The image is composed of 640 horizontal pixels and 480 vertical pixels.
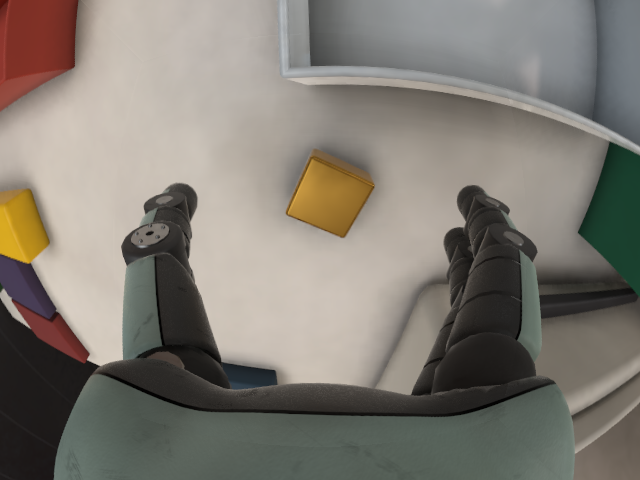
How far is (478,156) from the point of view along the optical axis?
0.629ft

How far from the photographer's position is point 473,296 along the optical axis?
0.205 ft

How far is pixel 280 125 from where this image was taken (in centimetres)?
18.8

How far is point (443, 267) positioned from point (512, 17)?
0.833ft

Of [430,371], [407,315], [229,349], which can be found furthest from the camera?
[229,349]

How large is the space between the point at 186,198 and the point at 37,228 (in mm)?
359

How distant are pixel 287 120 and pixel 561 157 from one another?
27.2 centimetres

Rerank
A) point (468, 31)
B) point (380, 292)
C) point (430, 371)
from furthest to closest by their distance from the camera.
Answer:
point (380, 292)
point (468, 31)
point (430, 371)

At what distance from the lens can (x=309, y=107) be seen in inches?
7.09

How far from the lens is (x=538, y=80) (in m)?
0.143

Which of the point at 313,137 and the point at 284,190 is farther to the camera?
the point at 284,190

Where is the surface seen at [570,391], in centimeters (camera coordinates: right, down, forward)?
(22.0, 13.3, 12.7)

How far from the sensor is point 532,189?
0.663 ft

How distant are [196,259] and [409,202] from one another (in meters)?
0.222

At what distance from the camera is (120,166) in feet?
0.669

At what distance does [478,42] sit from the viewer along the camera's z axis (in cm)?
13.7

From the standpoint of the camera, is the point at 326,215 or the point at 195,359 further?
the point at 326,215

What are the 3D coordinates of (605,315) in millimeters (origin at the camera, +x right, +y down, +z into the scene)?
(390, 103, 195)

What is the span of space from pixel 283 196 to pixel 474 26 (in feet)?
0.710

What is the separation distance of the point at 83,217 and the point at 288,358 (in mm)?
343

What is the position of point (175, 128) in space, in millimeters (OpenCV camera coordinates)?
(-123, -95, 187)

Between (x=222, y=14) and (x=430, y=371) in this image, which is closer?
(x=430, y=371)

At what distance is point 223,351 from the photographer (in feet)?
1.167
